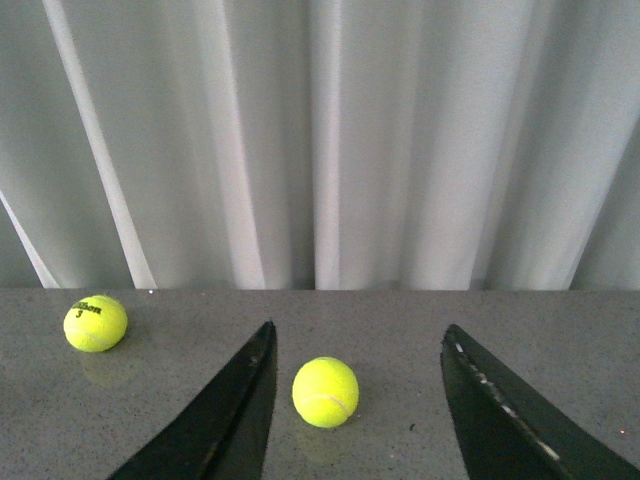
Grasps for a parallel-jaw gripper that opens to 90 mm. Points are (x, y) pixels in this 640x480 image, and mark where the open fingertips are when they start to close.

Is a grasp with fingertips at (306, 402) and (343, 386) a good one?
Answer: No

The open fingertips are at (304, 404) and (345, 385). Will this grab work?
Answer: No

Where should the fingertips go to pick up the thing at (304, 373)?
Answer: [[283, 395], [369, 395]]

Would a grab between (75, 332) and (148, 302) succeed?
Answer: No

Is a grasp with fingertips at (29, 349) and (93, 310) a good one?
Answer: No

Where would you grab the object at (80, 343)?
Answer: [[56, 340], [134, 310]]

